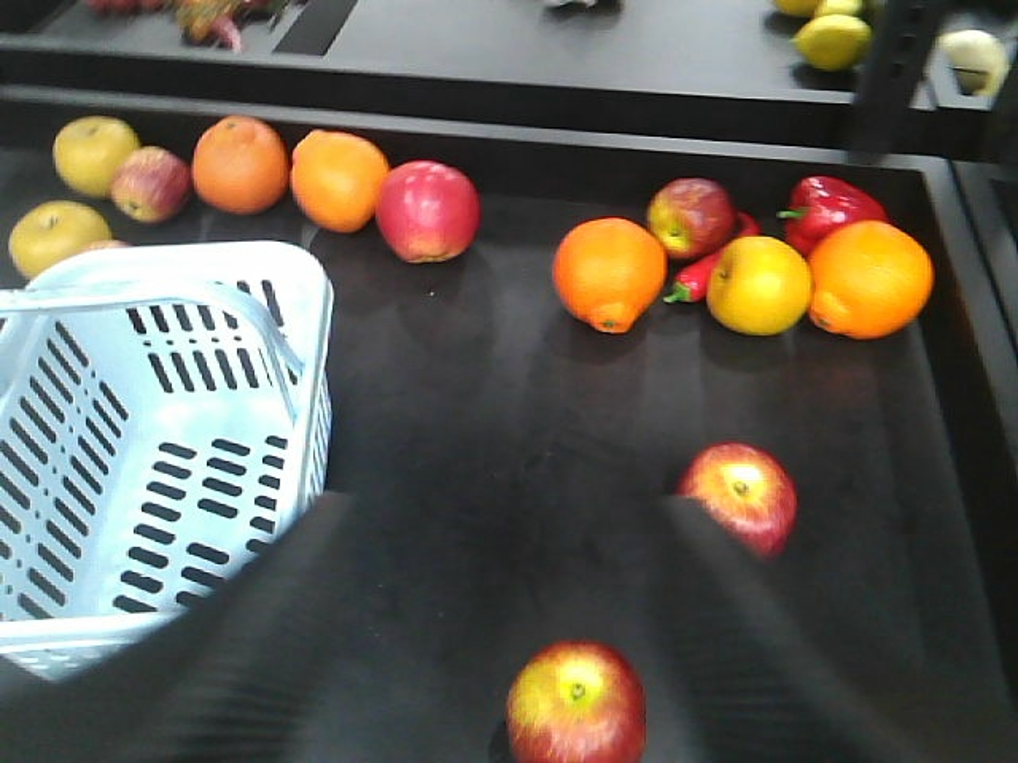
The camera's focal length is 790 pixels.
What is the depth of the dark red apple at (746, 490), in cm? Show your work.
Real span ~ 7.1 cm
Edge pixels: (698, 453), (791, 525)
Apparent span = sqrt((791 - 698)**2 + (525 - 453)**2) = 118 px
Depth = focal length * real span / apparent span = 790 * 7.1 / 118 = 47.5 cm
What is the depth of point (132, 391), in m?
0.600
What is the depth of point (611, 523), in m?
0.561
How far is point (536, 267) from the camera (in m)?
0.747
